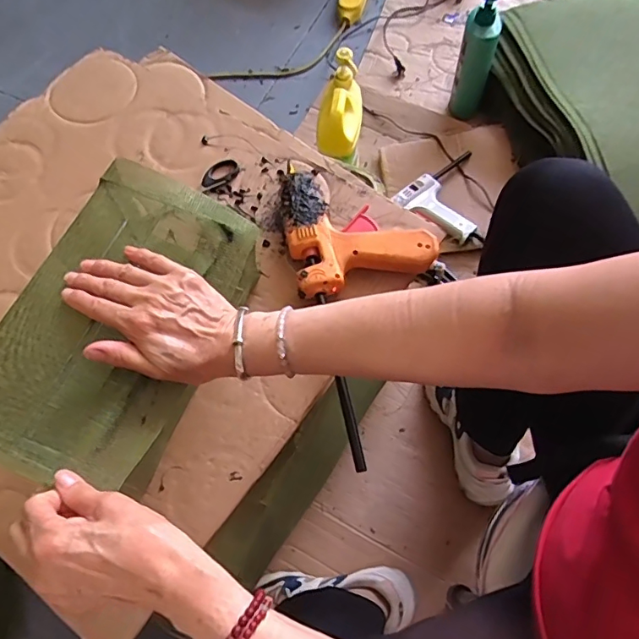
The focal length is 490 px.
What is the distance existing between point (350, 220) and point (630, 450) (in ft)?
1.268

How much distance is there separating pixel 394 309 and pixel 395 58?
3.271ft

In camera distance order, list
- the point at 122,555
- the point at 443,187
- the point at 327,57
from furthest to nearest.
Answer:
the point at 327,57 > the point at 443,187 > the point at 122,555

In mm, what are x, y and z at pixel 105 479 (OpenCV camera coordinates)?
(-162, 122, 364)

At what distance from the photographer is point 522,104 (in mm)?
959

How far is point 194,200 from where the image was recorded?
454 millimetres

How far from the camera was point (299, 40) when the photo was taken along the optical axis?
3.991ft

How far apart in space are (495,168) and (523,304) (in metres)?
0.785

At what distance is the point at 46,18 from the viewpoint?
46.31 inches

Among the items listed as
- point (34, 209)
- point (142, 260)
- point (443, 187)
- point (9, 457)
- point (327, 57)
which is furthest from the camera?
point (327, 57)

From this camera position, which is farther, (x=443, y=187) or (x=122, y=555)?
(x=443, y=187)

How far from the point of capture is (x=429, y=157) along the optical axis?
3.392ft

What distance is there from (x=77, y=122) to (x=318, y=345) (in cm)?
51.5

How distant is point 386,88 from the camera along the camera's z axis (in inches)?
44.94

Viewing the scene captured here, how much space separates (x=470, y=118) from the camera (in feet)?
3.460

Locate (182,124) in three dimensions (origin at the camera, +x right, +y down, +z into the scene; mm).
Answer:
(-183, -256, 667)

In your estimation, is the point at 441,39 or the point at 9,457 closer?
the point at 9,457

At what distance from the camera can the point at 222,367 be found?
39.9cm

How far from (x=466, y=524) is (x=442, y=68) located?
971 mm

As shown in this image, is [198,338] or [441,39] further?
[441,39]

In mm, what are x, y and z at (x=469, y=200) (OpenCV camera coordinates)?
(296, -232, 994)

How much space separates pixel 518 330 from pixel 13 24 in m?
1.396

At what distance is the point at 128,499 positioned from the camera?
326 millimetres
